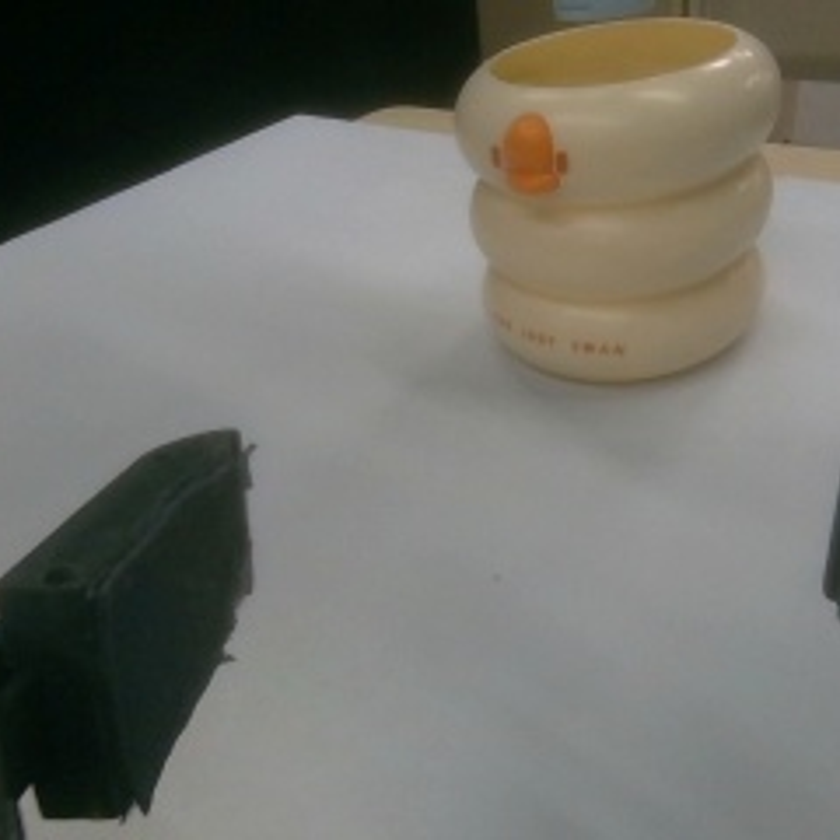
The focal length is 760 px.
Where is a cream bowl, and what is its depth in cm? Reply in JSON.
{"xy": [610, 113], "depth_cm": 21.6}
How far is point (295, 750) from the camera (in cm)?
17.8
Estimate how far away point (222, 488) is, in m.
0.087
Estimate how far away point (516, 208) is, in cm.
24.5
